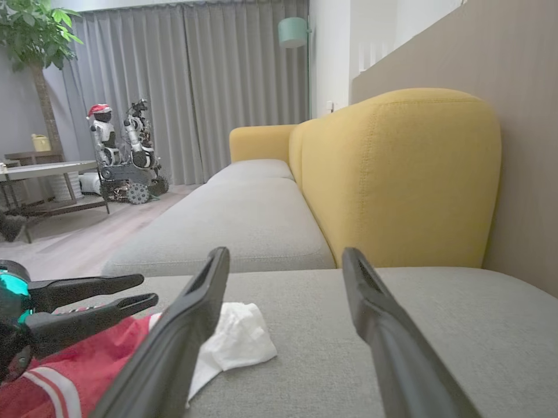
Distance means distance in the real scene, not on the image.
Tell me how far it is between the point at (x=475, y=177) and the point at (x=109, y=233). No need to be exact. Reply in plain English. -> Straight-line distance, the point at (x=475, y=177) to the point at (x=109, y=233): 2.1 m.
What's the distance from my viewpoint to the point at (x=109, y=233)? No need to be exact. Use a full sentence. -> The point at (x=109, y=233) has a depth from the camera of 1.9 m.
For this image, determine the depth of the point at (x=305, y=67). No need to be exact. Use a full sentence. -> The distance between the lens and the point at (x=305, y=67) is 3.5 m.
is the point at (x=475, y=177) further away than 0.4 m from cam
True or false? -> true
